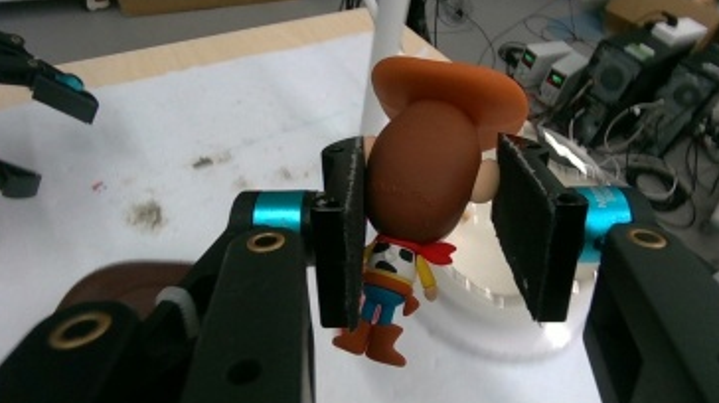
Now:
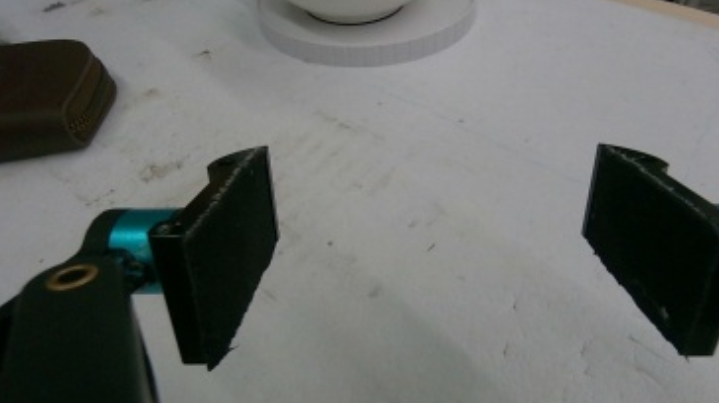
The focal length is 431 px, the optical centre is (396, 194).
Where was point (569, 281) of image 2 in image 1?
out of view
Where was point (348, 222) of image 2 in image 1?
out of view
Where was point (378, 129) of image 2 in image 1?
out of view
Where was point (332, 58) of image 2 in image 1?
[457, 346]
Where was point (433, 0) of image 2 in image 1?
hidden
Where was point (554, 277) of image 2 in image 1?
out of view
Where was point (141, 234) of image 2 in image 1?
on the gripper
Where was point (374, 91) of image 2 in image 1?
out of view
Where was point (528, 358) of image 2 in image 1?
out of view
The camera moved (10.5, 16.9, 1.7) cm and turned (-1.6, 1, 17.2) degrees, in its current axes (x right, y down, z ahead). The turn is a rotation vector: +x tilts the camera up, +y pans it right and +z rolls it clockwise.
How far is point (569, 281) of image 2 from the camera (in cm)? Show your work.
Same point in image 1: out of view, so can't triangulate
Estimated depth: about 17.4 cm
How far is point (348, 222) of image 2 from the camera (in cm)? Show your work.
Same point in image 1: out of view, so can't triangulate
Estimated depth: about 19.6 cm
